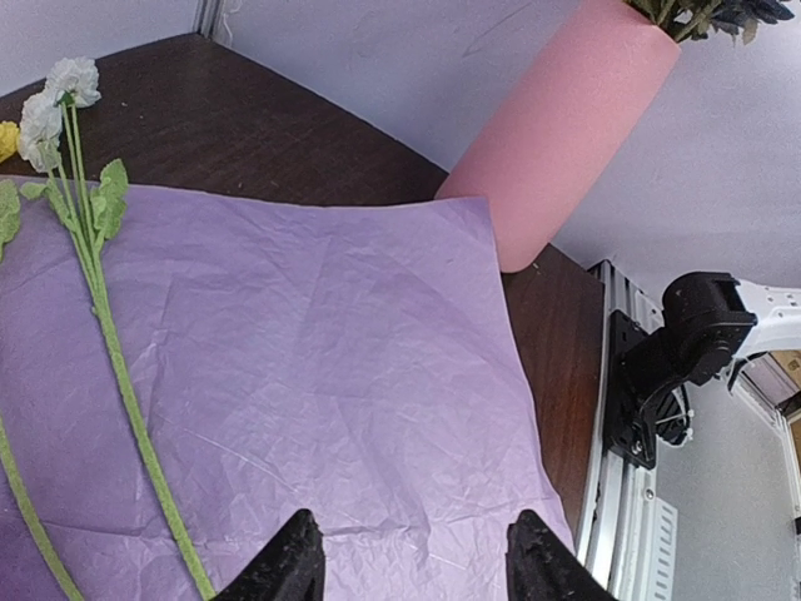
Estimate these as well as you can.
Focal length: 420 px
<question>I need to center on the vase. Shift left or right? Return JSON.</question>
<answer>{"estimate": "right"}</answer>
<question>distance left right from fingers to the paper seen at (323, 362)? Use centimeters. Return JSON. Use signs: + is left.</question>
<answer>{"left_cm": 6.0}</answer>
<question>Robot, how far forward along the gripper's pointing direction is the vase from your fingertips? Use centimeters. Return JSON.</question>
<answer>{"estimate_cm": 26.9}</answer>
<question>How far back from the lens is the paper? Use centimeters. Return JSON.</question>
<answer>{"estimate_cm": 27.1}</answer>
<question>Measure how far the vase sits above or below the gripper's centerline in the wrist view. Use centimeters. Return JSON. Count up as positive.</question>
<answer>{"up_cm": 9.2}</answer>
